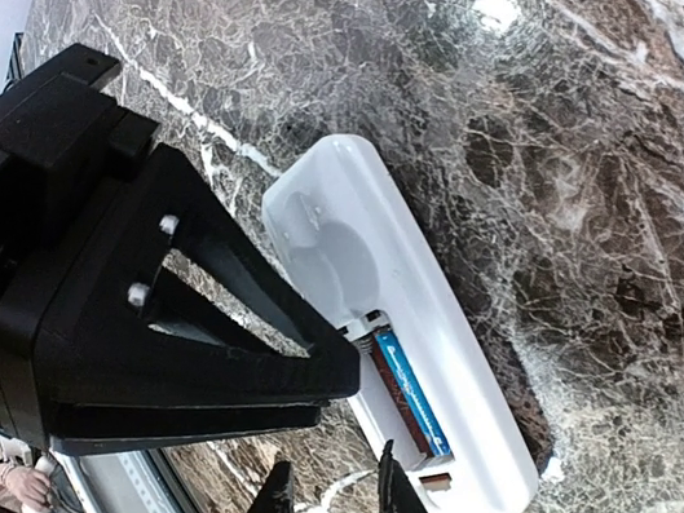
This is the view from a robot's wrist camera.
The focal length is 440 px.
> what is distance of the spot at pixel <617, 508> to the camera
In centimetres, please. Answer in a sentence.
Looking through the camera, the spot at pixel <617, 508> is about 10.4 centimetres away.
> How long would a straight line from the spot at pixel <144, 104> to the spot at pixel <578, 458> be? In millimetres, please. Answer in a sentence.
Between the spot at pixel <144, 104> and the spot at pixel <578, 458>, the distance is 265 millimetres.
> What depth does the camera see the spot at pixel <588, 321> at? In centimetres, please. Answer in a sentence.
In camera coordinates, the spot at pixel <588, 321> has a depth of 10.6 centimetres.
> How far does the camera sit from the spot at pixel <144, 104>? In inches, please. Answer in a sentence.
Measured from the camera, the spot at pixel <144, 104> is 9.0 inches away.
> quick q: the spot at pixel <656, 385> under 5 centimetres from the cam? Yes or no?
no
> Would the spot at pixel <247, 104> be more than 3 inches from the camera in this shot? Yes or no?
yes
